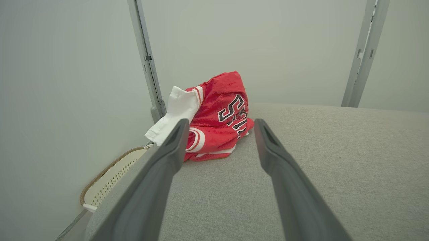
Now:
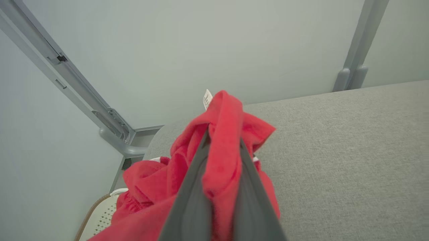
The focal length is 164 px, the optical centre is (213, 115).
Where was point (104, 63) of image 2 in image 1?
[172, 66]
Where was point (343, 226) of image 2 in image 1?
[291, 135]
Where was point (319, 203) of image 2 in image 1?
[282, 128]
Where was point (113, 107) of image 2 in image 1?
[162, 98]
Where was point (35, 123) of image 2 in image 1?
[126, 82]
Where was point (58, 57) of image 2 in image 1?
[147, 56]
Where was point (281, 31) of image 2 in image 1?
[291, 66]
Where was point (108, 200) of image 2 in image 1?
[141, 150]
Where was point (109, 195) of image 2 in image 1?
[143, 148]
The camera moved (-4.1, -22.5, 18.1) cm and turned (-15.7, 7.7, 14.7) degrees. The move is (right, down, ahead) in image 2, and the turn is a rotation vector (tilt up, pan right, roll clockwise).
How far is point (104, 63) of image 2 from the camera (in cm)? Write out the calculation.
Match in image 1: (172, 66)
Lens distortion: small
Corrected for the turn = (172, 66) rotated by (15.7, -7.7, -14.7) degrees = (121, 26)
Parallax in y = 26 - 63 = -37 px
Pixels from centre = 26 - 115 = -89 px
Depth = (focal length × move down - pixels from centre × move ahead) / parallax = (164 × (-22.5) - (-89) × 18.1) / (-37) = (-3690 - (-1610.9)) / (-37) = -2079.1 / (-37) = 56.2 cm
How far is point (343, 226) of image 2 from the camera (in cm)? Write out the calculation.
Match in image 1: (291, 135)
Lens distortion: too large to triangulate
Depth ≈ 18.6 cm
